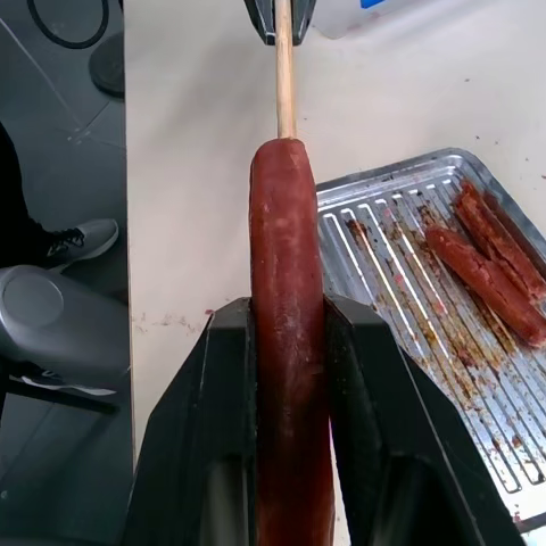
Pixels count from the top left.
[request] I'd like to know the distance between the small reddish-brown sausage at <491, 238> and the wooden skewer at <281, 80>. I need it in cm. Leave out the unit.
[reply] 18.9
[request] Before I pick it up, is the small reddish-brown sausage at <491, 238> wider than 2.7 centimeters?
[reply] Nope
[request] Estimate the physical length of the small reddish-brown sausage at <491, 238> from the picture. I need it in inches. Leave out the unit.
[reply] 3.1
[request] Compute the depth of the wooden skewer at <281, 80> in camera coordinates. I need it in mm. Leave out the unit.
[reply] 133
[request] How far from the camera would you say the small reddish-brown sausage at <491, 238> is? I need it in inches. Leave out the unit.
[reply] 10.5
